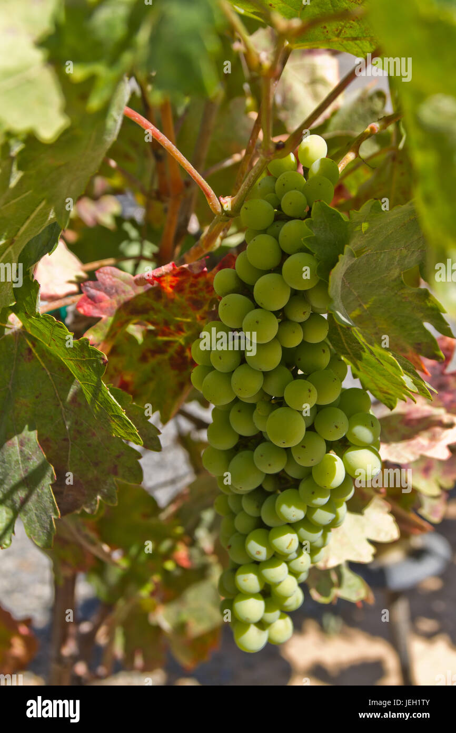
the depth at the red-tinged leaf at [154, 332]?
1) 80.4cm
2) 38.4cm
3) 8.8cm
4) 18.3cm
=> 2
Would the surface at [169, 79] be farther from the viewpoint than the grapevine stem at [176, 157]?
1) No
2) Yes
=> 1
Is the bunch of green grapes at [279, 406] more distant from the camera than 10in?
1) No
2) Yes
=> 2
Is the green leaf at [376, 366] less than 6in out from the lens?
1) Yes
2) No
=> 2
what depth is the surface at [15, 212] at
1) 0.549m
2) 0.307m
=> 2
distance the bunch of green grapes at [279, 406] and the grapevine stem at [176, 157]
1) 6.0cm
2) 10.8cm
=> 2
